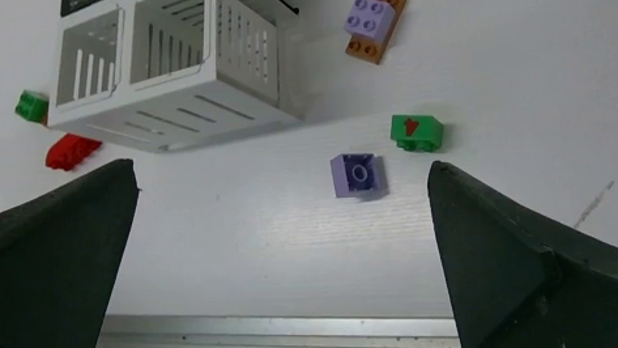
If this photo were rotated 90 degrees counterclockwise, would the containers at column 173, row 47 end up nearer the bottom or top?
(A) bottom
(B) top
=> A
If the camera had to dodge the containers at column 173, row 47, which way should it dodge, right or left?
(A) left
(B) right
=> B
